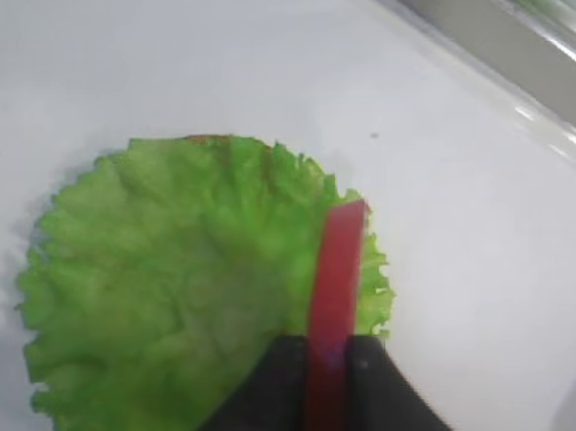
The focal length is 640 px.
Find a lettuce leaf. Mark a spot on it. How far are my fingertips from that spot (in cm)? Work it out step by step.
Where the fingertips would meet: at (325, 384), depth: about 12.2 cm
Lettuce leaf: at (166, 312), depth: about 20.4 cm
Forward = object depth - fingertip depth = 20.4 - 12.2 = 8.2 cm
Right of the fingertips: about -5.1 cm
Down from the fingertips: about -0.6 cm
Distance = sqrt(forward^2 + right^2 + down^2) = sqrt(8.2^2 + (-5.1)^2 + (-0.6)^2) = 9.7 cm
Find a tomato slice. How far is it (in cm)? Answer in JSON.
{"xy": [333, 352], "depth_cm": 11.5}
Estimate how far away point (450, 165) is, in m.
0.25
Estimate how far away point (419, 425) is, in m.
0.08
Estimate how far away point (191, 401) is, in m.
0.20
